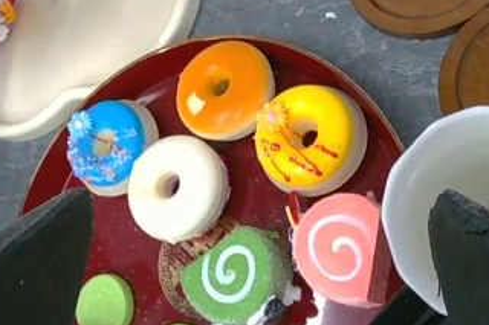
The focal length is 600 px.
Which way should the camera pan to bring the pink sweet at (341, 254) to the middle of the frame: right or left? right
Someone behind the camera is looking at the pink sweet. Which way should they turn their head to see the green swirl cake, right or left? left
